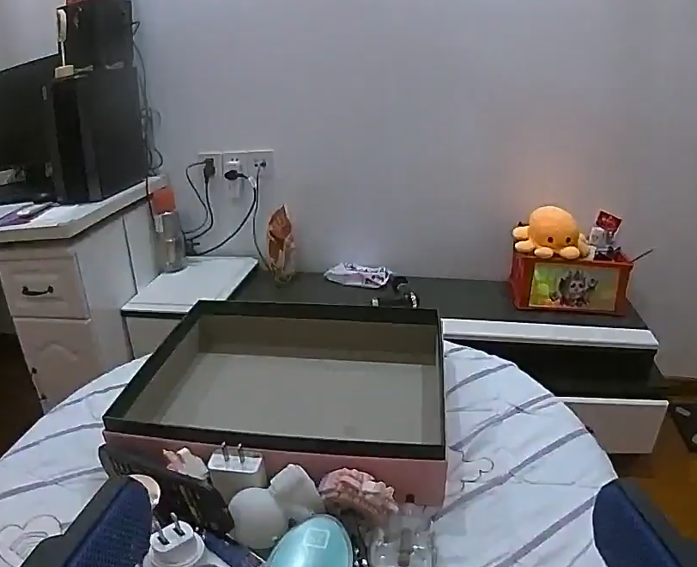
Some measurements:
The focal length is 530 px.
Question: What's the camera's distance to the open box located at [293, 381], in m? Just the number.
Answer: 0.55

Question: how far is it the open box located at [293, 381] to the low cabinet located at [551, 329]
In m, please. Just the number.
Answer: 0.96

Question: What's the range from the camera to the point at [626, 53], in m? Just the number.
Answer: 1.31

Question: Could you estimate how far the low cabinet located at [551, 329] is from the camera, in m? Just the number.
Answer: 1.31

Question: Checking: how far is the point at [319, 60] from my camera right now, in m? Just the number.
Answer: 1.46

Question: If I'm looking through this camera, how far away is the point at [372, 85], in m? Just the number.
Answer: 1.47

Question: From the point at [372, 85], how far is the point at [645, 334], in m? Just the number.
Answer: 1.04

